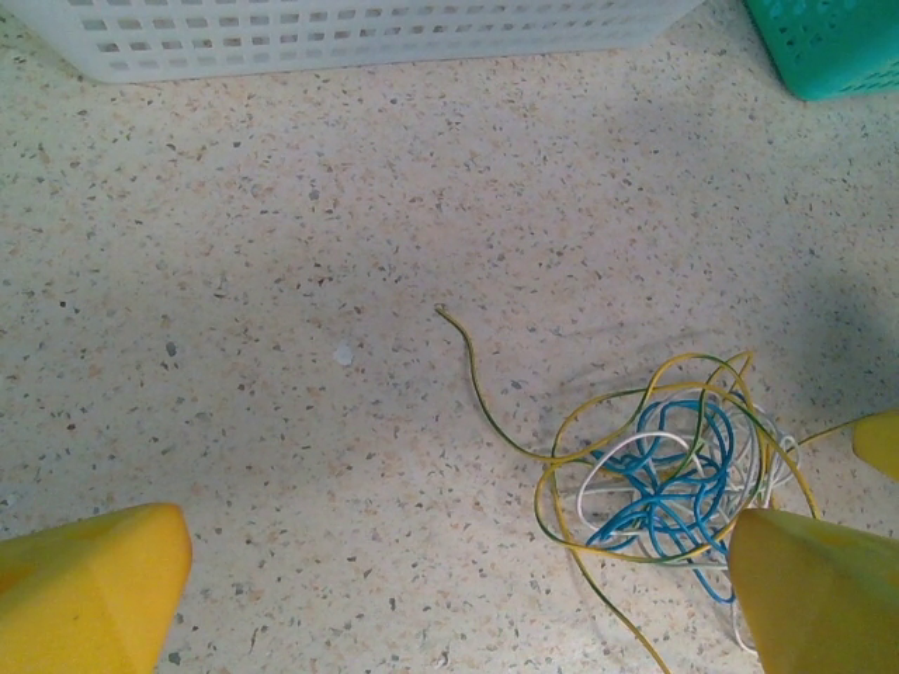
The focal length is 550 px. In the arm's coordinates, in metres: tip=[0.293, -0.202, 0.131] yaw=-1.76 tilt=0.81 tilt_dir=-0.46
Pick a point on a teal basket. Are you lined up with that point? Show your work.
Teal basket: at (835, 48)
Where the gripper would land if it went straight down: (372, 520)
Offset right in the picture ≈ 0.223 m
Offset up in the picture ≈ 0.234 m
Picture right, in the arm's axes = (cos(yaw), sin(yaw)) = (cos(-1.76), sin(-1.76)) = (-0.188, -0.982)
Picture up, in the arm's axes = (-sin(yaw), cos(yaw)) = (0.982, -0.188)
Move = offset right × picture right + offset up × picture up = 0.223 × (-0.188, -0.982) + 0.234 × (0.982, -0.188) = (0.188, -0.263) m
Goal = tip + move = (0.293, -0.202) + (0.188, -0.263) = (0.481, -0.465) m
Distance to move = √(0.188² + (-0.263)²) = 0.323 m
Lined up (within 0.02 m)? 0.323 ≥ 0.02, so no
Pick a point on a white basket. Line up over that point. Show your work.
White basket: at (117, 41)
Where the gripper would land if it went straight down: (372, 520)
Offset right in the picture ≈ -0.103 m
Offset up in the picture ≈ 0.159 m
Picture right, in the arm's axes = (cos(yaw), sin(yaw)) = (cos(-1.76), sin(-1.76)) = (-0.188, -0.982)
Picture up, in the arm's axes = (-sin(yaw), cos(yaw)) = (0.982, -0.188)
Move = offset right × picture right + offset up × picture up = -0.103 × (-0.188, -0.982) + 0.159 × (0.982, -0.188) = (0.176, 0.071) m
Goal = tip + move = (0.293, -0.202) + (0.176, 0.071) = (0.469, -0.131) m
Distance to move = √(0.176² + 0.071²) = 0.190 m
Already lined up (within 0.02 m)? 0.190 ≥ 0.02, so no
